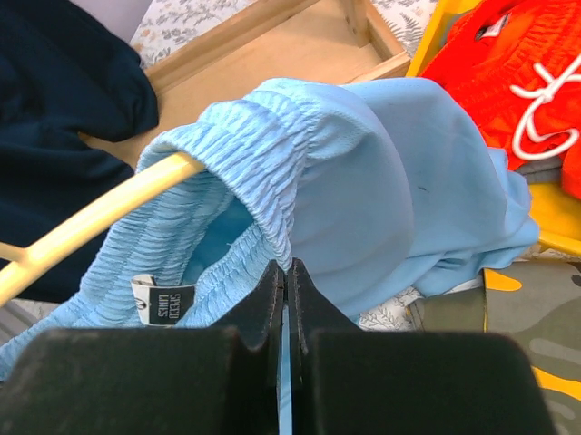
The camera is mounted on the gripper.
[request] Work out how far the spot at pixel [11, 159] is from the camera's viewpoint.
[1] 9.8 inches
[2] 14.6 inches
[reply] [2] 14.6 inches
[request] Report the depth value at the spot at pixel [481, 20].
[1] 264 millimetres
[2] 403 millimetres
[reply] [2] 403 millimetres
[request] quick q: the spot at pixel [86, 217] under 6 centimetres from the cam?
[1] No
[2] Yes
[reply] [1] No
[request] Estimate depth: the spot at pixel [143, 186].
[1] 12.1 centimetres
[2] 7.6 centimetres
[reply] [1] 12.1 centimetres
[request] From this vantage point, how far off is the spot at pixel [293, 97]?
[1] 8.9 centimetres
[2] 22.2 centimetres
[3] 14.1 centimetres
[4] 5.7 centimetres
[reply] [3] 14.1 centimetres
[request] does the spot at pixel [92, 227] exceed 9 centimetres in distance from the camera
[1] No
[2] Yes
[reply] [2] Yes
